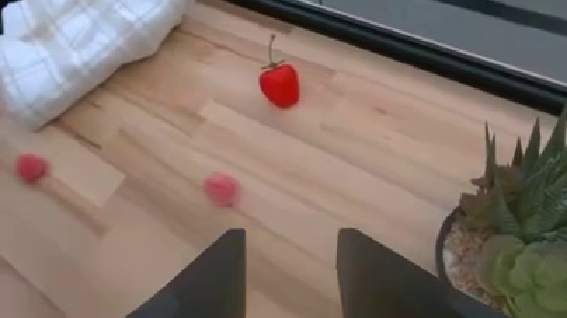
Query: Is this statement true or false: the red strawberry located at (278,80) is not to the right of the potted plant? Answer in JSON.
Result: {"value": "true"}
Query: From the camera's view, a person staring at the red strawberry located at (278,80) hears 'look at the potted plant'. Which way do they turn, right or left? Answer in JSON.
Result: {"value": "right"}
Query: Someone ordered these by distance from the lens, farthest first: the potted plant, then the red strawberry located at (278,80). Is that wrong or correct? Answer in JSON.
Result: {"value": "wrong"}
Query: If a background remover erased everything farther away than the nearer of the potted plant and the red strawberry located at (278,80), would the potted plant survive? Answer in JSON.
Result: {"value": "yes"}
